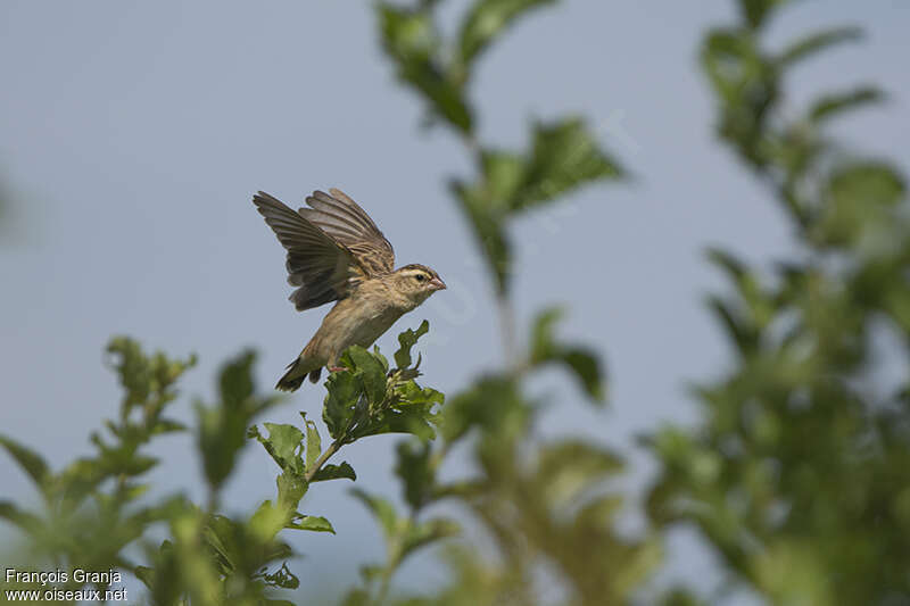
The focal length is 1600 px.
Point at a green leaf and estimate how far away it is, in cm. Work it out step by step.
Position in the image: (229, 417)
Edges: (209, 483), (250, 351)
Span in the image = √((250 − 209)² + (483 − 351)²) = 138 px
Real span ≈ 6.8 cm
Depth = focal length × real span ÷ span in the image = 1600 × 6.8 ÷ 138 = 78.8 cm
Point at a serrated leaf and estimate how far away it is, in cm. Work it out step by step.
Position in the image: (562, 163)
Edges: (511, 204), (596, 140)
Span in the image = √((596 − 511)² + (204 − 140)²) = 106 px
Real span ≈ 5.2 cm
Depth = focal length × real span ÷ span in the image = 1600 × 5.2 ÷ 106 = 78.5 cm
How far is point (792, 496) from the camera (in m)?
0.773
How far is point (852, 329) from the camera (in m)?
0.777
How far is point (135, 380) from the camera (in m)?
0.918
